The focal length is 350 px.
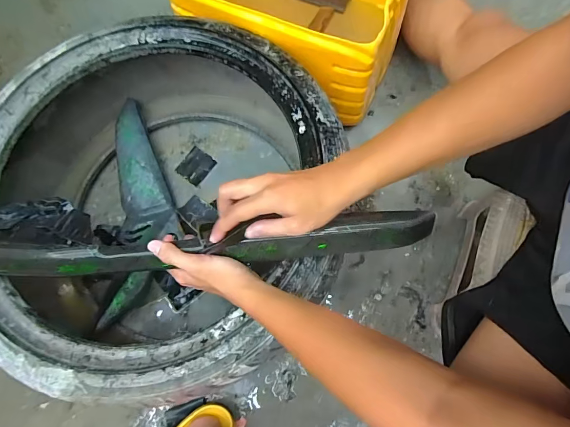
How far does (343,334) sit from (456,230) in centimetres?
47.5

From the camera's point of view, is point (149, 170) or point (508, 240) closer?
point (508, 240)

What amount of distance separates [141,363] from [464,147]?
1.403ft

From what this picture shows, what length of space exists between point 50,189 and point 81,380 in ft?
1.506

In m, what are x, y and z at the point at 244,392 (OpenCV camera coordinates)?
(-0.071, 0.318, 0.610)

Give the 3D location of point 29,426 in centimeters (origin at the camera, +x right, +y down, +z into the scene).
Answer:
(-45.9, 38.5, 62.0)

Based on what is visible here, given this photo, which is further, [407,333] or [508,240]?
[407,333]

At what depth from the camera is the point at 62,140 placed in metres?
0.703

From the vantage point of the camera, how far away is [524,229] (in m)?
0.483

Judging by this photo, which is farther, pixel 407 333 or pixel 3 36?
pixel 3 36

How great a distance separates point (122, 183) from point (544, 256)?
69.7cm

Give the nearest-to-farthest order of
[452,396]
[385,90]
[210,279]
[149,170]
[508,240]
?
[452,396]
[210,279]
[508,240]
[149,170]
[385,90]

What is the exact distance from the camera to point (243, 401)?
60.3 cm

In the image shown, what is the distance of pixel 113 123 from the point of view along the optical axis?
2.446 ft

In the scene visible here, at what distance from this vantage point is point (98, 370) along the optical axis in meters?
0.415

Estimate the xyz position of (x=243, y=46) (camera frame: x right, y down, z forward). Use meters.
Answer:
(-0.064, -0.257, 0.553)

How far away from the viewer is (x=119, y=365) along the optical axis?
419 millimetres

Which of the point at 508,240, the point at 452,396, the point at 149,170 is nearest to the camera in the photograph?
the point at 452,396

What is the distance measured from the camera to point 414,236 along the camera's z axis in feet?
1.334

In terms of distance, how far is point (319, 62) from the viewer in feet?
1.910

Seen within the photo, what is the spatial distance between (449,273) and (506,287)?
26.8 cm

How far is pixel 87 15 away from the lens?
2.984 ft

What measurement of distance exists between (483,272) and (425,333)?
0.187 m
